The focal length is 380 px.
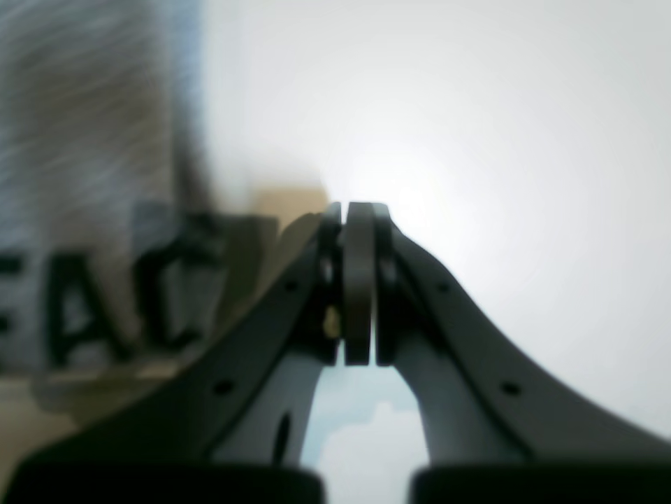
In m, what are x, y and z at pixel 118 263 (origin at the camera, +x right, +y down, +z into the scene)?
(-0.081, 0.004, 0.151)

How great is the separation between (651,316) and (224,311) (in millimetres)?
194

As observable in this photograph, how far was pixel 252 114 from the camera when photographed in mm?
143

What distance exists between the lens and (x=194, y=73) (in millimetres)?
139

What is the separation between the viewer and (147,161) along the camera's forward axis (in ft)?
0.473

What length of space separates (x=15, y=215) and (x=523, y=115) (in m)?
0.194

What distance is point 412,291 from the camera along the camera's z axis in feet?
0.272

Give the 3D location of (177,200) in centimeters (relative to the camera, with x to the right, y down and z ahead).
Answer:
(-5.8, -1.9, 14.7)

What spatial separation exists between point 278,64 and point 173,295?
0.313 ft

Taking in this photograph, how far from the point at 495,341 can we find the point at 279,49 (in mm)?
124

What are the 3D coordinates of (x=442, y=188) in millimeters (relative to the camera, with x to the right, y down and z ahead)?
(44, -26, 153)

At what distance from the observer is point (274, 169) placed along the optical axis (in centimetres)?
14.6

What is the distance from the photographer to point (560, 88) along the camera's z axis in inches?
5.75

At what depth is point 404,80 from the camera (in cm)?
14.3

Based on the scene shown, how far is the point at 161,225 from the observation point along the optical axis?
14.9 centimetres

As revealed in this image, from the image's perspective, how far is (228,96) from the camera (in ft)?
0.463

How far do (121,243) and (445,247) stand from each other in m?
0.126

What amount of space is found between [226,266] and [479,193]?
4.17 inches
